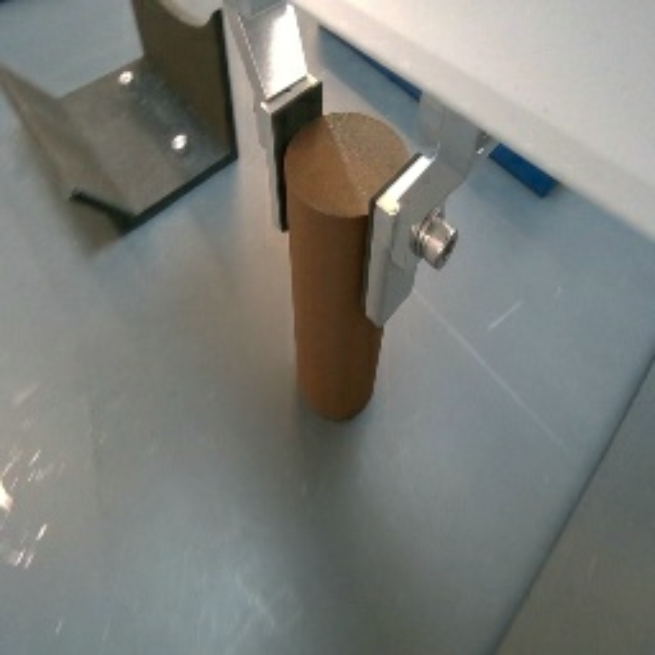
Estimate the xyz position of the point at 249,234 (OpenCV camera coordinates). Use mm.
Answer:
(-44, -44, 249)

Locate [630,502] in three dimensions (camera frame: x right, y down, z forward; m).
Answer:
(0.130, 0.055, 0.165)

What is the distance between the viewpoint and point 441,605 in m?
0.17

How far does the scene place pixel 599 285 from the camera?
9.52 inches

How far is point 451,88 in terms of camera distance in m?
0.08

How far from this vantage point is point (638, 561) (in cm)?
14.8

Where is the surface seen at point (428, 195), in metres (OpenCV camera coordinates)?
(0.030, -0.027, 0.109)

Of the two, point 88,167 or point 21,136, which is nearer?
point 88,167

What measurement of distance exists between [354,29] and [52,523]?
189 mm

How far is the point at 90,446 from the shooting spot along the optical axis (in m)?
0.19

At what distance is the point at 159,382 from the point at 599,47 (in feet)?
0.65

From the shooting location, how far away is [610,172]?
2.42 inches

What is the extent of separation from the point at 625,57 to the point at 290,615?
0.17m

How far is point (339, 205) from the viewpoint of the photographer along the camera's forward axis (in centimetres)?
11.8

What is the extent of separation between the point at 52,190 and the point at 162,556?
0.20 m

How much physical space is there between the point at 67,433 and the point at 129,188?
123 millimetres

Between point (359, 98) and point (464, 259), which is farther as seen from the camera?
point (359, 98)

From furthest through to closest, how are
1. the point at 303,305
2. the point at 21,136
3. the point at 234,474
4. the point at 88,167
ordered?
the point at 21,136, the point at 88,167, the point at 234,474, the point at 303,305

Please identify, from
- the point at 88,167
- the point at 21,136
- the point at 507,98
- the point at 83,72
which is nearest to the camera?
the point at 507,98

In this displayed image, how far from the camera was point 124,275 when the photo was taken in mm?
231

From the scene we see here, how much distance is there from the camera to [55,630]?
0.16 metres

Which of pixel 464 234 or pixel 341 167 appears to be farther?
pixel 464 234

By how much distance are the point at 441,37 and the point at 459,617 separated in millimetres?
161
